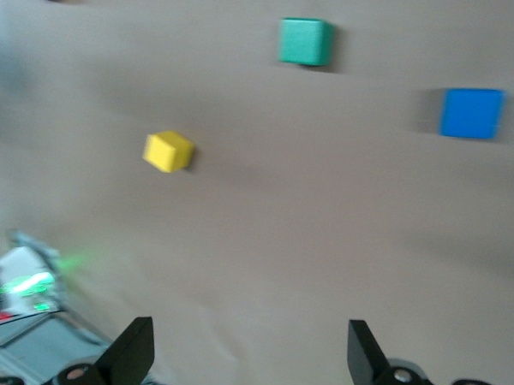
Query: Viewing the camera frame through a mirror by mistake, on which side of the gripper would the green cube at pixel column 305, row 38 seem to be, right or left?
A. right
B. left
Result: B
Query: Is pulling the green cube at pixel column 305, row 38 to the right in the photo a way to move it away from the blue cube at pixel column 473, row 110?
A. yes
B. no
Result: B
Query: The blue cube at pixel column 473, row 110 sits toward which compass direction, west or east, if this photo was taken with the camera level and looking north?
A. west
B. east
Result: B
